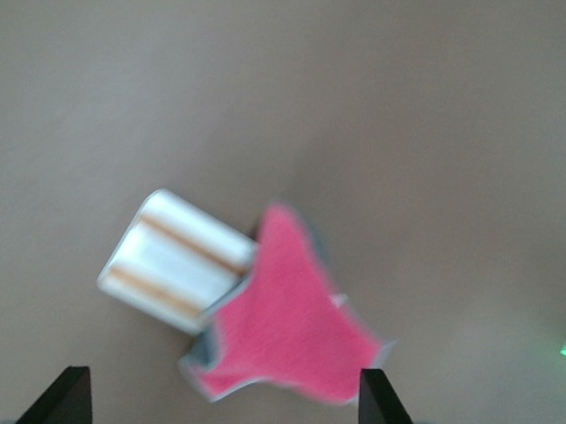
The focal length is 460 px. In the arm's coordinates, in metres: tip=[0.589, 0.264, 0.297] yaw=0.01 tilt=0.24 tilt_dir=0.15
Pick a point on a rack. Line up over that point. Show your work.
Rack: at (176, 258)
Spot straight below the gripper: (178, 253)
Error right in the picture ≈ -0.002 m
Error up in the picture ≈ -0.005 m
Picture right, in the arm's axes = (cos(yaw), sin(yaw)) = (cos(0.01), sin(0.01)) = (1.000, 0.010)
Picture up, in the arm's axes = (-sin(yaw), cos(yaw)) = (-0.010, 1.000)
Move = error right × picture right + error up × picture up = -0.002 × (1.000, 0.010) + (-0.005) × (-0.010, 1.000) = (-0.002, -0.005) m
Target = tip + move = (0.589, 0.264) + (-0.002, -0.005) = (0.587, 0.259) m
Distance to move = √((-0.002)² + (-0.005)²) = 0.005 m
Lined up to begin with (within 0.02 m)? 0.005 < 0.02, so yes
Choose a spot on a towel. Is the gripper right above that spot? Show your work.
Towel: at (286, 323)
Spot straight below the gripper: (178, 253)
Error right in the picture ≈ 0.085 m
Error up in the picture ≈ -0.054 m
Picture right, in the arm's axes = (cos(yaw), sin(yaw)) = (cos(0.01), sin(0.01)) = (1.000, 0.010)
Picture up, in the arm's axes = (-sin(yaw), cos(yaw)) = (-0.010, 1.000)
Move = error right × picture right + error up × picture up = 0.085 × (1.000, 0.010) + (-0.054) × (-0.010, 1.000) = (0.086, -0.053) m
Target = tip + move = (0.589, 0.264) + (0.086, -0.053) = (0.675, 0.211) m
Distance to move = √(0.086² + (-0.053)²) = 0.101 m
Lined up (within 0.02 m)? 0.101 ≥ 0.02, so no
